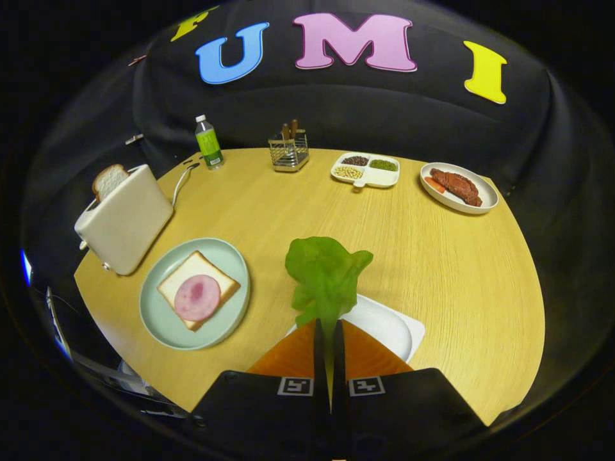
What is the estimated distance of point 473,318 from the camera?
18.3cm

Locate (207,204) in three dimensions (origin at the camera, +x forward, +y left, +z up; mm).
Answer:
(459, 240, 72)

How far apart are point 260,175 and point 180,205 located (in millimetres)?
232

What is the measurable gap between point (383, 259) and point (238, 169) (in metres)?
0.511

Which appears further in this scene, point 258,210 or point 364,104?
point 364,104

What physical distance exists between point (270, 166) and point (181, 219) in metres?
0.294

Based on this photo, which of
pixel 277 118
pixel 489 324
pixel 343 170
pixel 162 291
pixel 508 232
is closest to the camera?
pixel 489 324

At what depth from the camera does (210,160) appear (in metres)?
0.595

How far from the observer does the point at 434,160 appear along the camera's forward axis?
1.827ft

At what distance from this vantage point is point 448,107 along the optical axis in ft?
1.315

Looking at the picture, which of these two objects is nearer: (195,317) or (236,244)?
(195,317)

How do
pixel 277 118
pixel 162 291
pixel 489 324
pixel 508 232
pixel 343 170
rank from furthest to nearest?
pixel 277 118, pixel 343 170, pixel 508 232, pixel 162 291, pixel 489 324

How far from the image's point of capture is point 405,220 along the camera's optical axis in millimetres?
340

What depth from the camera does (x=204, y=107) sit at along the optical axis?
2.117 ft

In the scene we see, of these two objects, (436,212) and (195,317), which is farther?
(436,212)

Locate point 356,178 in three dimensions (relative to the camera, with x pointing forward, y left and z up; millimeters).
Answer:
(438, -105, 130)

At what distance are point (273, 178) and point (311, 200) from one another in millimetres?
151

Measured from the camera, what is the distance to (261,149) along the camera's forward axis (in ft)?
2.301

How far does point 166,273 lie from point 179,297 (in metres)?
0.099

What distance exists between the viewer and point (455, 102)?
37.9cm

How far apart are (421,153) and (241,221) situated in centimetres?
57.5

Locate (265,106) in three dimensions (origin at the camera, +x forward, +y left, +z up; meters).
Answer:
(0.595, 0.158, 0.488)

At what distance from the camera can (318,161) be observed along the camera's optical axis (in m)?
0.557
